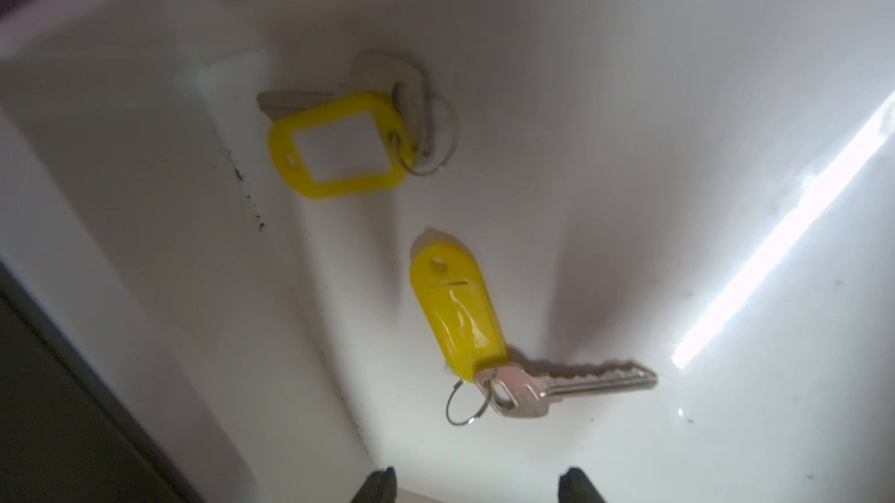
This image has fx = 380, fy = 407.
- Check the length of the yellow-tagged key @ <444, 271>.
- 0.042 m
- What's the depth to the yellow-tagged key @ <444, 271>?
- 0.108 m
